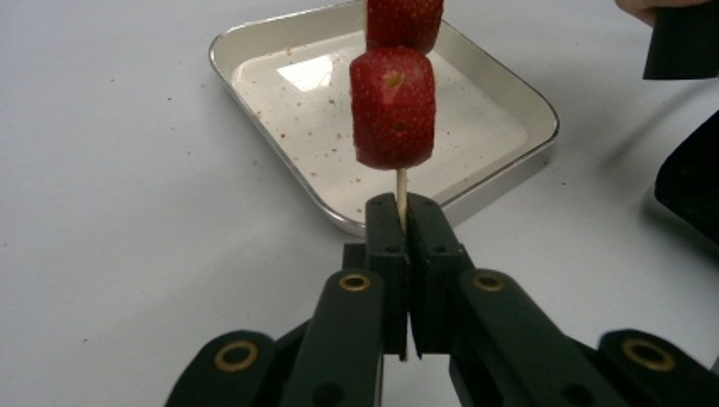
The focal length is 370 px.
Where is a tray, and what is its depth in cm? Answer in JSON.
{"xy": [280, 58], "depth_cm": 21.7}
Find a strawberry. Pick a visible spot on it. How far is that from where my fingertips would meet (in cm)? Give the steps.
Where the fingertips would meet: pixel (391, 228), depth ≈ 11.4 cm
Strawberry: pixel (390, 72), depth ≈ 7.4 cm
Ahead = object depth − fingertip depth = 7.4 − 11.4 = -4.0 cm
Right of the fingertips ≈ -0.3 cm
Down from the fingertips ≈ -3.4 cm
Straight-line distance = √(ahead² + right² + down²) = √((-4.0)² + (-0.3)² + (-3.4)²) = 5.3 cm
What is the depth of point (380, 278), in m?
0.072
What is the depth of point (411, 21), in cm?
8.1
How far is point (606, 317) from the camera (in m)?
0.154
